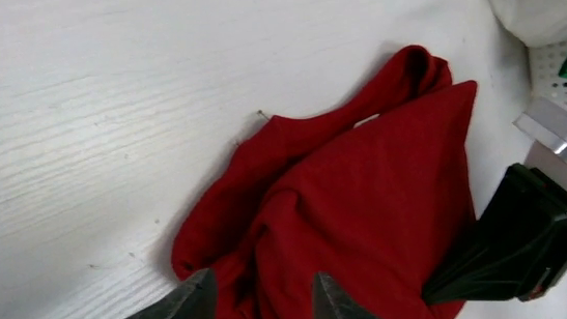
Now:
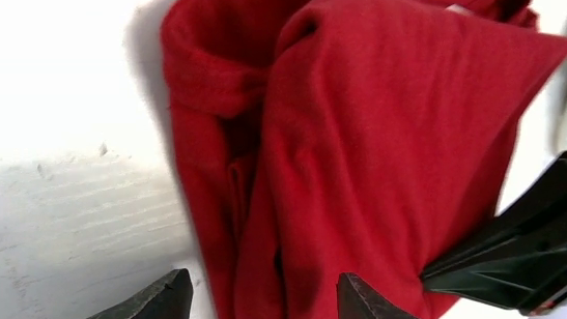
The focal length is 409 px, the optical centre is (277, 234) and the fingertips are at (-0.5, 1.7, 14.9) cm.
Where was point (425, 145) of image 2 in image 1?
[376, 220]
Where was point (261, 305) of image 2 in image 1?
out of view
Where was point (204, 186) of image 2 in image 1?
out of view
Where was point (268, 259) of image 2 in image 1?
out of view
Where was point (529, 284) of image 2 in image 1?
[515, 278]
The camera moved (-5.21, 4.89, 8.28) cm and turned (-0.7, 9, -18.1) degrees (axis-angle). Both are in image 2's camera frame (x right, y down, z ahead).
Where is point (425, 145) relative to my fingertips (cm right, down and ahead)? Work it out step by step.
In image 1: (376, 220)
Lens distortion: small
With the camera's turn undone = (376, 220) rotated by (0.7, -9, 18.1) degrees = (311, 236)
Parallax in x = 311 − 425 = -114 px
Pixels from centre = 311 − 277 = 34 px
Depth = (focal length × move right − pixels from centre × move ahead) / parallax = (409 × (-5.21) − 34 × 8.28) / (-114) = (-2130.89 − 281.52) / (-114) = -2412.41 / (-114) = 21.2 cm
Right of the camera = (x − centre x) × depth / focal length = (425 − 277) × 21.2 / 409 = 7.7 cm
Down from the camera = (y − centre y) × depth / focal length = (145 − 234) × 21.2 / 409 = -4.6 cm
Offset = (right, down, depth) − fingertips = (7.7, -4.6, 21.2) − (-0.5, 1.7, 14.9) = (8.2, -6.3, 6.3) cm
Between the fingers? no
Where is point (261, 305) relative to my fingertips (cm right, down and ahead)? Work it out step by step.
In image 1: out of view, so can't triangulate
Depth by eye ≈ 15.9 cm
Right of the camera = (x − centre x) × depth / focal length = (261 − 277) × 15.9 / 409 = -0.6 cm
Down from the camera = (y − centre y) × depth / focal length = (305 − 234) × 15.9 / 409 = 2.8 cm
Offset = (right, down, depth) − fingertips = (-0.6, 2.8, 15.9) − (-0.5, 1.7, 14.9) = (-0.1, 1.1, 1.0) cm
Between the fingers? maybe
